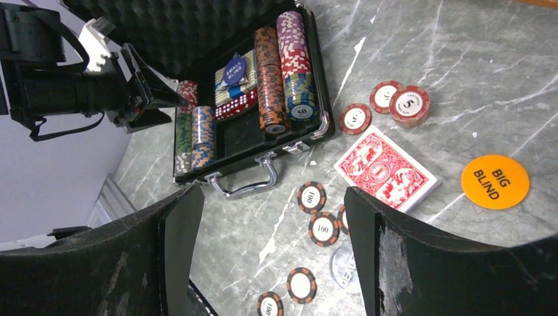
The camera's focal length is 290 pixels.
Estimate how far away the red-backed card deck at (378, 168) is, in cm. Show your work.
Physical size ≈ 9.0 cm
Endpoints: (351, 146), (418, 201)
Size in pixels = √((418 - 351)² + (201 - 146)²) = 87 px
Distance = focal length × physical size / size in pixels = 290 × 9.0 / 87 = 30.0 cm
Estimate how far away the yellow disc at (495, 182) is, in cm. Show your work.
Physical size ≈ 4.8 cm
Endpoints: (495, 155), (495, 209)
Size in pixels = 209 - 155 = 54 px
Distance = focal length × physical size / size in pixels = 290 × 4.8 / 54 = 25.8 cm
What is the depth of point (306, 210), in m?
0.357
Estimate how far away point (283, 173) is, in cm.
39.4
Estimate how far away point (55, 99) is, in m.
0.341
